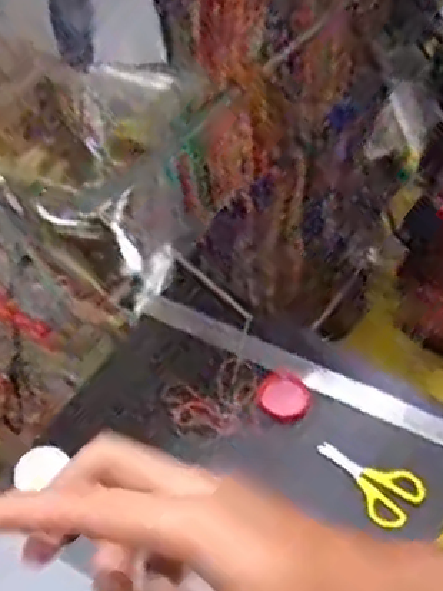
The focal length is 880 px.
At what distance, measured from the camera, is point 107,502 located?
307mm

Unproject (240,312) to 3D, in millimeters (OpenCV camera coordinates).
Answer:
(23, 22, 1048)

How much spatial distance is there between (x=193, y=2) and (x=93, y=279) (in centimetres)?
32.1

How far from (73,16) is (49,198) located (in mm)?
246

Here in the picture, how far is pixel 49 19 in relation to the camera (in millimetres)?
723

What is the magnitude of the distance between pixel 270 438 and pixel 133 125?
0.337 metres

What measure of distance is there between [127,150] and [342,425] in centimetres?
35.3

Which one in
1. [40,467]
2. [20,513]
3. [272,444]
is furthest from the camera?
[272,444]

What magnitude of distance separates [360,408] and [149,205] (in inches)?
12.59

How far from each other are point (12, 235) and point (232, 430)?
33.1 cm

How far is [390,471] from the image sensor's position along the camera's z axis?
0.877m

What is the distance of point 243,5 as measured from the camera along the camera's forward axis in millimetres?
971

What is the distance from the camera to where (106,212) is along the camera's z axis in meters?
0.935

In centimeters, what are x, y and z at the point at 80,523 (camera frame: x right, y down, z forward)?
(-4.9, 7.9, 30.4)

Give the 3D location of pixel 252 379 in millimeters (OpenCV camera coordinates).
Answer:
(33, 90, 932)

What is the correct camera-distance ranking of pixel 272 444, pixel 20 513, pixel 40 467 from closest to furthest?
pixel 20 513, pixel 40 467, pixel 272 444

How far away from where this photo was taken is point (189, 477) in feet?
1.084

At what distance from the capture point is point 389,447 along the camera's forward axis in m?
0.917

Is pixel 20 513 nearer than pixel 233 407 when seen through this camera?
Yes

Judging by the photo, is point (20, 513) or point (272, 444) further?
point (272, 444)

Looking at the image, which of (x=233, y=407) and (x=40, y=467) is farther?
(x=233, y=407)

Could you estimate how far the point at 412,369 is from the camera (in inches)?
72.91

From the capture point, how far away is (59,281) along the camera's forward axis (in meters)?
1.036
